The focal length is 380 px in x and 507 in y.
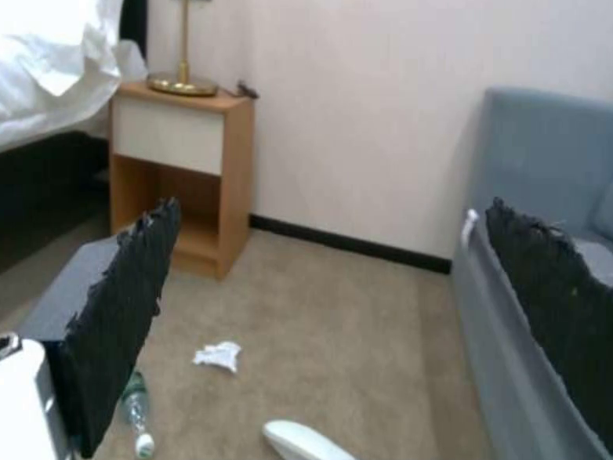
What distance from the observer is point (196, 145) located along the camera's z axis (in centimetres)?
112.2

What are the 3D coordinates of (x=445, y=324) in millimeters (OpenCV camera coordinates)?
(449, 227, 1225)

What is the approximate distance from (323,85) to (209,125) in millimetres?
482

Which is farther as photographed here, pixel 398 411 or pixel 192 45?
pixel 192 45

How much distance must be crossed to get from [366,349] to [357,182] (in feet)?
1.79

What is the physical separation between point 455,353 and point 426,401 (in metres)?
0.22

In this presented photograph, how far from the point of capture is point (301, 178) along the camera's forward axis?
1.49 meters

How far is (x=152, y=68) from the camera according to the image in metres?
1.48

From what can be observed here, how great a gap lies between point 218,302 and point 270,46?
0.73 metres

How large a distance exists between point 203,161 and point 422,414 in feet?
2.59

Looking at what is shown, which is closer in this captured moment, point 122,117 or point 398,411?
point 398,411

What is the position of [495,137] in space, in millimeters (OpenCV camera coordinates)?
(604, -223, 1203)

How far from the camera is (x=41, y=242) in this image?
4.135 feet

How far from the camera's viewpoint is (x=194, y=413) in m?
0.82

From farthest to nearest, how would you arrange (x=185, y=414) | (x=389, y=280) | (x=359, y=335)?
(x=389, y=280)
(x=359, y=335)
(x=185, y=414)

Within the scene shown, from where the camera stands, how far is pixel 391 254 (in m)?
1.50

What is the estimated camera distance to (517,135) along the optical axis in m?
1.19

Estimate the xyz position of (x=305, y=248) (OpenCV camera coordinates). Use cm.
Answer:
(-0.3, 5.3, 150.3)

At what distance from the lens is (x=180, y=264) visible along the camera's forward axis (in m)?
1.24

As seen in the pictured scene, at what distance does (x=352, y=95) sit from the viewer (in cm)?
138.5

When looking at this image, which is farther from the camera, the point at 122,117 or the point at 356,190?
the point at 356,190

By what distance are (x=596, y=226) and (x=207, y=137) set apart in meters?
1.18

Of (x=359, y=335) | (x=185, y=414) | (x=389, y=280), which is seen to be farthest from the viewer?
(x=389, y=280)
